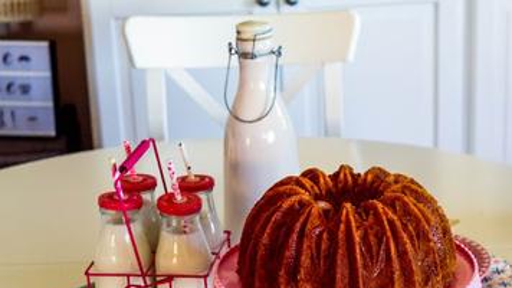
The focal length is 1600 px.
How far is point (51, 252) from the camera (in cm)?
219.8
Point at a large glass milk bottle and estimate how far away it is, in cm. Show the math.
Pixel: (255, 126)
Endpoints: (238, 235), (261, 22)
Apparent size = sqrt((261 - 238)**2 + (235 - 22)**2) = 214 px
Actual size ~ 27.0 cm
Depth = focal length * actual size / apparent size = 1600 * 27.0 / 214 = 201.9 cm
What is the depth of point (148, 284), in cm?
189.9
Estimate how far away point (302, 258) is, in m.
1.706
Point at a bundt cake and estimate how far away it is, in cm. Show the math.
Pixel: (347, 244)
Endpoints: (240, 246), (450, 241)
Apparent size = sqrt((450 - 240)**2 + (246 - 241)**2) = 210 px
Actual size ~ 22.6 cm
Depth = focal length * actual size / apparent size = 1600 * 22.6 / 210 = 172.2 cm
